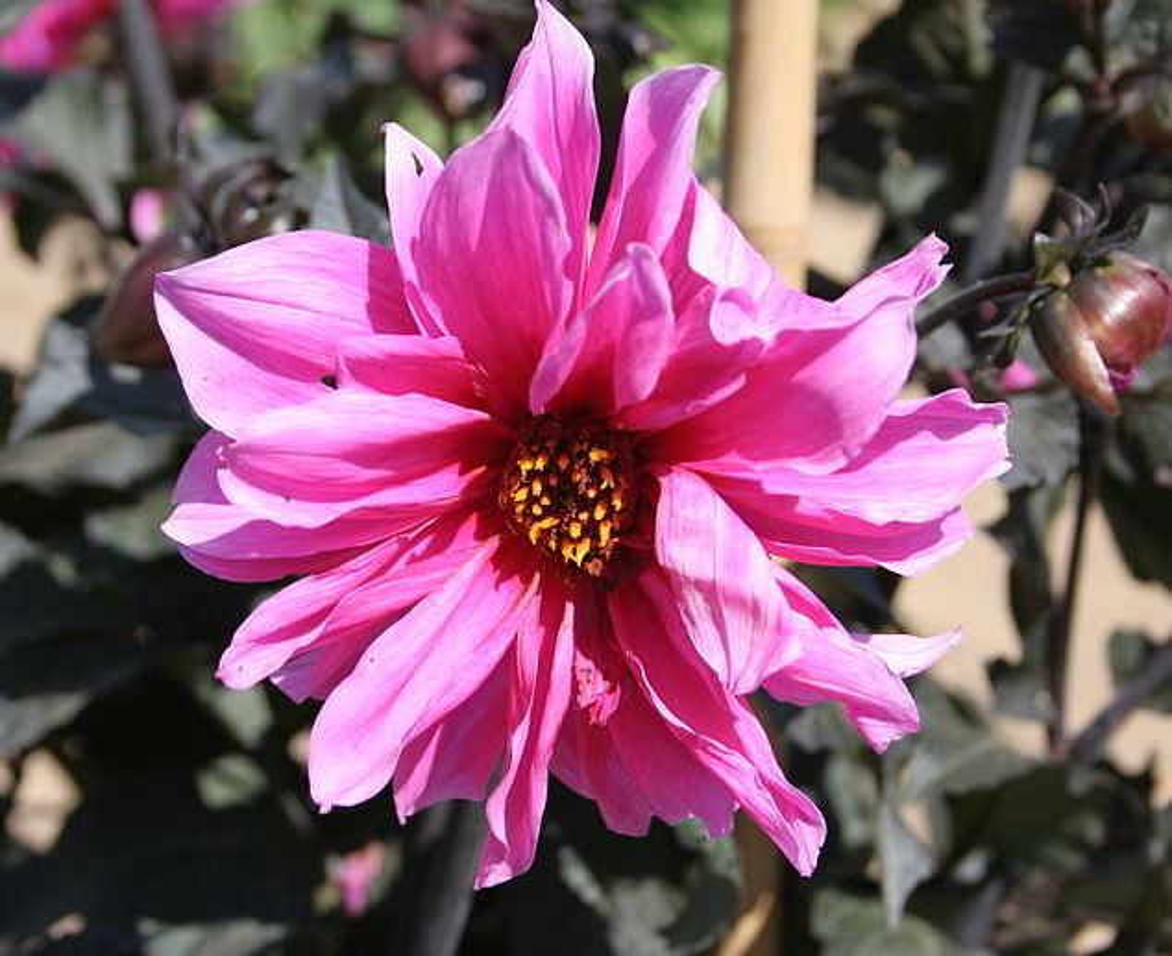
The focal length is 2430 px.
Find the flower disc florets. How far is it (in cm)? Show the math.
Position in the image: (570, 490)
Edge pixels: (548, 415), (594, 576)
Size in pixels = √((594 - 548)² + (576 - 415)²) = 167 px
Actual size ≈ 2.2 cm
Depth = focal length × actual size / size in pixels = 2430 × 2.2 / 167 = 32.0 cm
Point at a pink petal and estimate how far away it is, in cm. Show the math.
Position in the image: (531, 733)
Edge pixels: (501, 881), (557, 585)
Size in pixels = √((557 - 501)² + (881 - 585)²) = 301 px
Actual size ≈ 3.8 cm
Depth = focal length × actual size / size in pixels = 2430 × 3.8 / 301 = 30.7 cm
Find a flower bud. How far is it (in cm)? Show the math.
Position in the image: (1104, 326)
Edge pixels: (1063, 379), (1150, 267)
Size in pixels = √((1150 - 1063)² + (379 - 267)²) = 142 px
Actual size ≈ 2.0 cm
Depth = focal length × actual size / size in pixels = 2430 × 2.0 / 142 = 34.2 cm
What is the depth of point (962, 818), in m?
0.470
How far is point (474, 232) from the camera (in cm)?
29.4
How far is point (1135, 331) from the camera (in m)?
0.335
